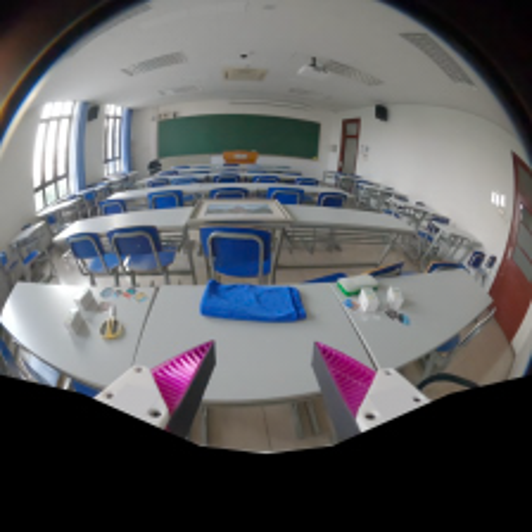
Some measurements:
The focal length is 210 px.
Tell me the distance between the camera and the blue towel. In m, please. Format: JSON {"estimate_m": 0.59}
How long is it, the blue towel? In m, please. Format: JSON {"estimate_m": 0.30}
